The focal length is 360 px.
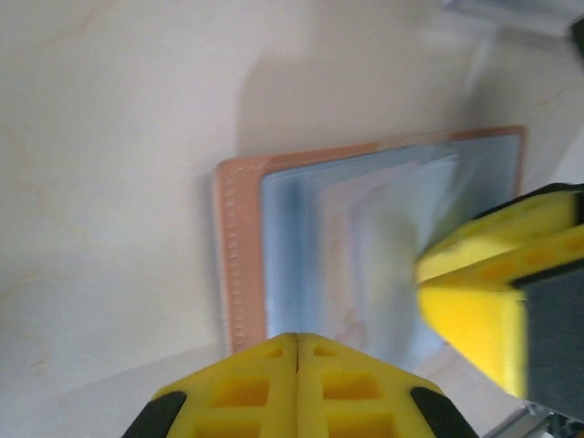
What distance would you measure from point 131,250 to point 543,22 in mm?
195

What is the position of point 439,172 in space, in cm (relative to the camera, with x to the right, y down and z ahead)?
(5.9, -1.9, 14.4)

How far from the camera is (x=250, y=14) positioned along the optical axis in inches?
3.63

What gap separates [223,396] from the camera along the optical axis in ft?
0.230

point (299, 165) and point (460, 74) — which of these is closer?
point (299, 165)

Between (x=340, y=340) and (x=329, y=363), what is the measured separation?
58mm

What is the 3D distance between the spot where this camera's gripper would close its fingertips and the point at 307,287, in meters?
0.027

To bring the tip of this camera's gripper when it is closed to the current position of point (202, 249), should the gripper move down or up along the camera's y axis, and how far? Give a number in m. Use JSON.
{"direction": "up", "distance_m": 0.026}

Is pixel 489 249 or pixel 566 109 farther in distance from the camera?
pixel 566 109

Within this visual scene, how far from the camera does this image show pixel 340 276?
12.4 cm

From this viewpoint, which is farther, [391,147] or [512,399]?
[512,399]

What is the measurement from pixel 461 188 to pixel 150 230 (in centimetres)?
12.7

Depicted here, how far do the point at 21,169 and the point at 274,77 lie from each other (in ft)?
0.213

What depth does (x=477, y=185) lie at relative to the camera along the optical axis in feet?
0.528

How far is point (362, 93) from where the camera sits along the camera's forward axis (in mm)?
118

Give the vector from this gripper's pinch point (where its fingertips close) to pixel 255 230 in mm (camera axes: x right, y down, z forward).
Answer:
(-12, -31, 9)

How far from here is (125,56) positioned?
8.0cm

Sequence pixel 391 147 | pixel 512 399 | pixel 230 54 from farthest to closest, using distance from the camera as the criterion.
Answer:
pixel 512 399, pixel 391 147, pixel 230 54

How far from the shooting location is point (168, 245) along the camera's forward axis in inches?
3.78

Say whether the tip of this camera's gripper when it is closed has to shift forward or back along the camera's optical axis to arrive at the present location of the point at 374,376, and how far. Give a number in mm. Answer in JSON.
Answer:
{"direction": "back", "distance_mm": 24}

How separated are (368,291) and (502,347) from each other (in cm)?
4.6

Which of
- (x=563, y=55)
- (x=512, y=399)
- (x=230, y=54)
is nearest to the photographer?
(x=230, y=54)

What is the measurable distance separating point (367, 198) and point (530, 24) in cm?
11.6

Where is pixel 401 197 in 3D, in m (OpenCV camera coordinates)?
(0.041, -0.008, 0.135)

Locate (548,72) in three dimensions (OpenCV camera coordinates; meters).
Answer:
(0.126, -0.072, 0.175)

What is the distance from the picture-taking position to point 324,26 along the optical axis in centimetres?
10.5

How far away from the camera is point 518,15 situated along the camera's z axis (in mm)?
150
